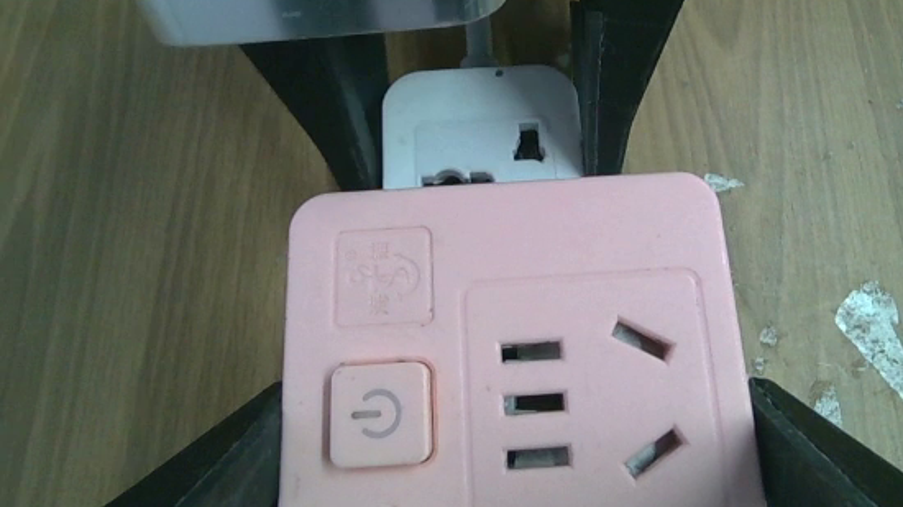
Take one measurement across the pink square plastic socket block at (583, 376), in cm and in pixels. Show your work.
Actual size ≈ 5.7 cm
Edges: (284, 376), (746, 376)
Size in the image = 746 - 284 = 462 px
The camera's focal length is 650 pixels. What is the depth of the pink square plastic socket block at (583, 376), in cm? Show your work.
Distance = focal length * actual size / size in the image = 650 * 5.7 / 462 = 8.0 cm
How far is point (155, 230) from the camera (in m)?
0.178
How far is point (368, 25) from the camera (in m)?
0.096
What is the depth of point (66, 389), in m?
0.164
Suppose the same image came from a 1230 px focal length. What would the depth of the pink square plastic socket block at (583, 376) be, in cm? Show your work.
Distance = focal length * actual size / size in the image = 1230 * 5.7 / 462 = 15.2 cm
